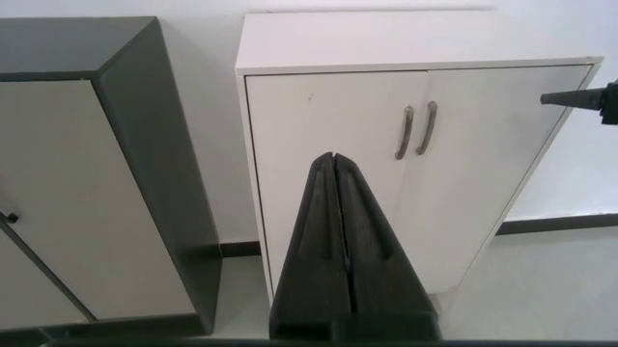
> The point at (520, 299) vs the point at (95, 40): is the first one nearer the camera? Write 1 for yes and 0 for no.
0
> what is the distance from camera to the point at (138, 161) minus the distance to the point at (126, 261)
Approx. -0.141 metres
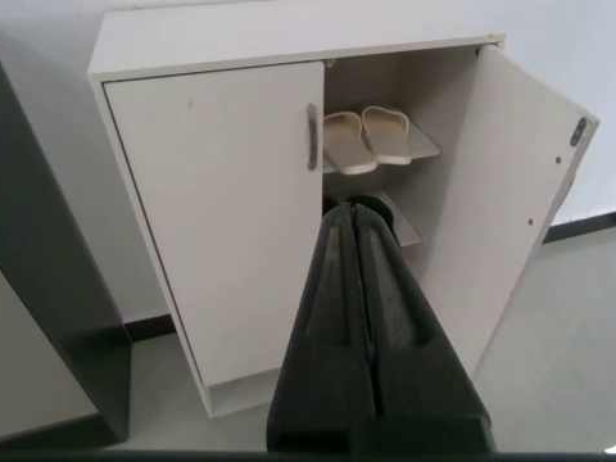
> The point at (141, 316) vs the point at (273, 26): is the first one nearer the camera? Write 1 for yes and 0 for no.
0
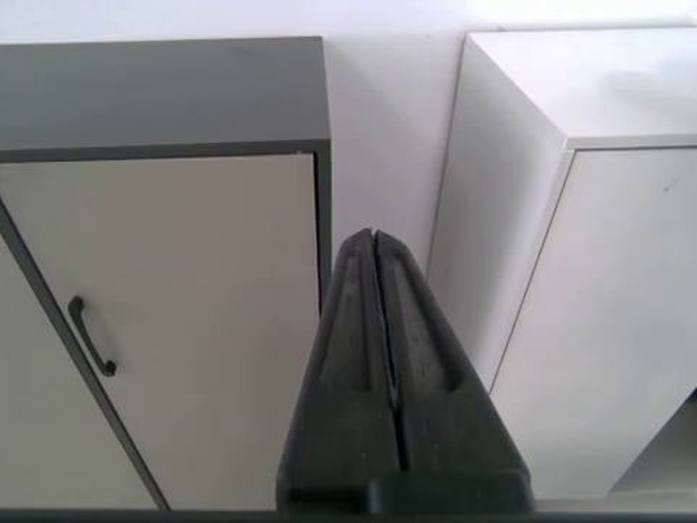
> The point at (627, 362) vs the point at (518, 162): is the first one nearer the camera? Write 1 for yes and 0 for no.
0
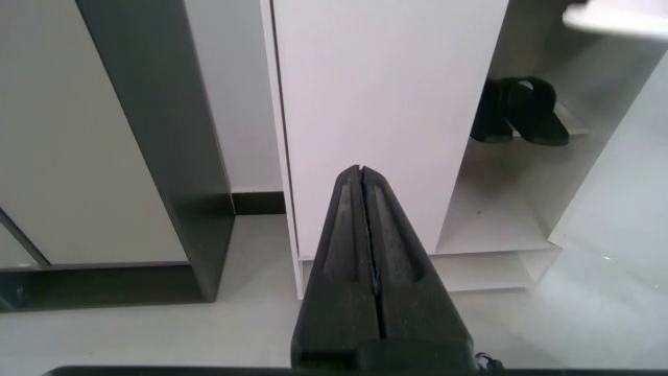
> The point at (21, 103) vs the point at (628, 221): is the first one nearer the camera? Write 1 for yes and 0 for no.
1
